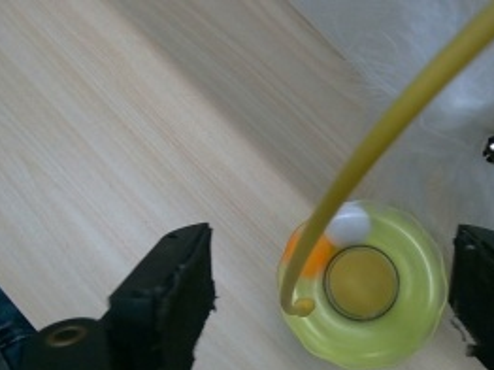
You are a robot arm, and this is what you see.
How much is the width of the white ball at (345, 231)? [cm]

1.9 cm

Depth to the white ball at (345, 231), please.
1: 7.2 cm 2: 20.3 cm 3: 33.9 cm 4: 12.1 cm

2: 20.3 cm

